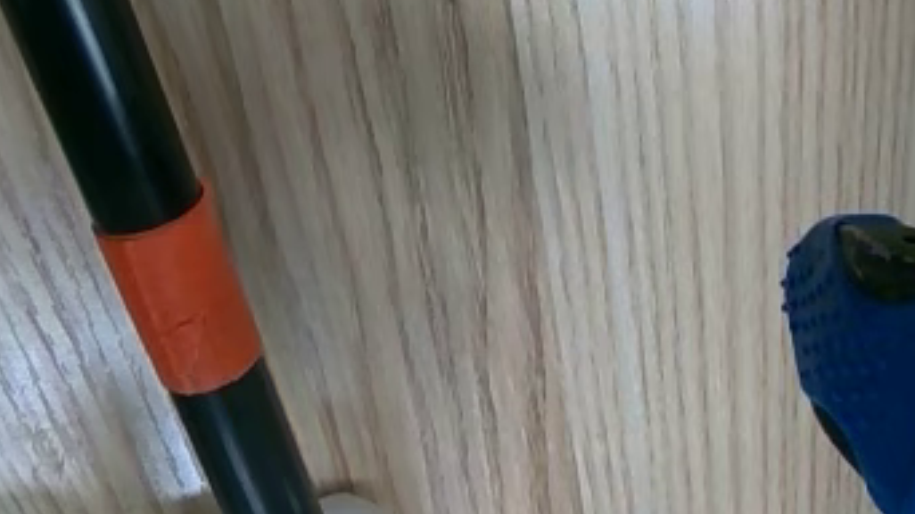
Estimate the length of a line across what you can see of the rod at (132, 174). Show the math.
Physical span: about 1.1 cm
Opposite edges: (84, 194), (186, 154)
Span in pixels = sqrt((186 - 84)^2 + (194 - 154)^2) = 110 px
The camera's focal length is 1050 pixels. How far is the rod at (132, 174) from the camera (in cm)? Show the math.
Depth = focal length * physical span / span in pixels = 1050 * 1.1 / 110 = 10.5 cm
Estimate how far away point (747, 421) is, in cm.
19.3
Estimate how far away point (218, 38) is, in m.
0.129
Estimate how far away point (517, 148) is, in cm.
14.9
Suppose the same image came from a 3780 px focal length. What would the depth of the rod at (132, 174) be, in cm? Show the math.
Depth = focal length * physical span / span in pixels = 3780 * 1.1 / 110 = 37.8 cm
